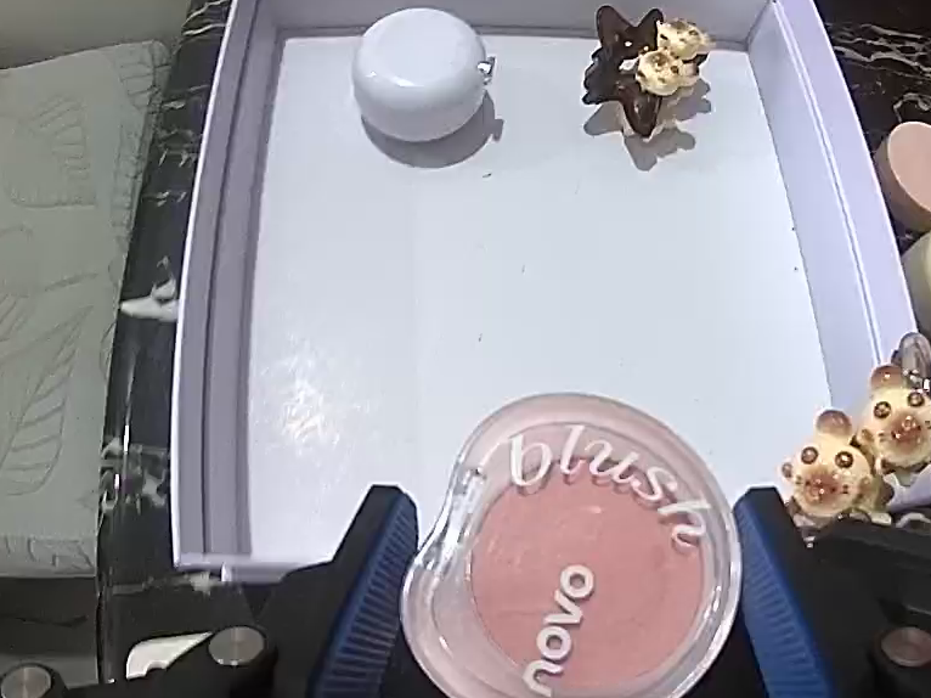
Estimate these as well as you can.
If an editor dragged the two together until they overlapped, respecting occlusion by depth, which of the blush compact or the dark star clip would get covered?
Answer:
The dark star clip.
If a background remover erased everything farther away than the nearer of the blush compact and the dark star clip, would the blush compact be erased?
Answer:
No.
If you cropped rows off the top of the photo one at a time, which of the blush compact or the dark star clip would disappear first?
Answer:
The dark star clip.
